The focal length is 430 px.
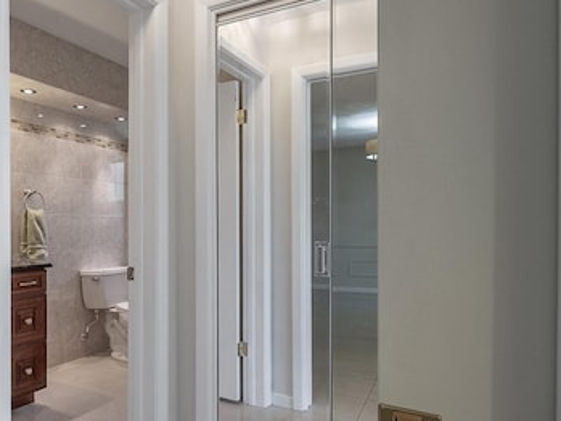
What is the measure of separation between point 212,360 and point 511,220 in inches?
68.6

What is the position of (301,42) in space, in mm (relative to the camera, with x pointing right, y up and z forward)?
(94, 834, 2198)

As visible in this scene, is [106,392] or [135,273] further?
[106,392]

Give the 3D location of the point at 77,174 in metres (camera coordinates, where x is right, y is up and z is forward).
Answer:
(-1.98, 0.35, 4.08)

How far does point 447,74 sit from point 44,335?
3291 millimetres

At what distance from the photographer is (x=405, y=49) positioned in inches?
20.4

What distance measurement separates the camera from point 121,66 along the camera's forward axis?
12.6 ft

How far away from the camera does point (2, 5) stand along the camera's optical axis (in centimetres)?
99

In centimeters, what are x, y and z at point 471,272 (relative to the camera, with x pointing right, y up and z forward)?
(20, -7, 48)

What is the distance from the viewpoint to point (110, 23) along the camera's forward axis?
2986 mm

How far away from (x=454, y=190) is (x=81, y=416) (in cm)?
303

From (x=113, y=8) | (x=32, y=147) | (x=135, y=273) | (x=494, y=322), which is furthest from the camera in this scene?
(x=32, y=147)

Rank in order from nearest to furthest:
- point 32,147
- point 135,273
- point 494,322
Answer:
1. point 494,322
2. point 135,273
3. point 32,147

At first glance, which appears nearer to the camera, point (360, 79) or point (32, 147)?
point (360, 79)

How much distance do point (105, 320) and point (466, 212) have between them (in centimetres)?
433

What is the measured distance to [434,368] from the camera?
50 centimetres

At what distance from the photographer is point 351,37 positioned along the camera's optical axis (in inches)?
82.0

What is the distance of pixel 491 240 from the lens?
18.7 inches

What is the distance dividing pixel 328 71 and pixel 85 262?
3137 mm

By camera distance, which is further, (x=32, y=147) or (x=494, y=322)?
(x=32, y=147)

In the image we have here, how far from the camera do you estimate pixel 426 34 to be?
0.51 m

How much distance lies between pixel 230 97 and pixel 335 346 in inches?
53.5

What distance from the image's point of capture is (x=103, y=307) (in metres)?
3.98
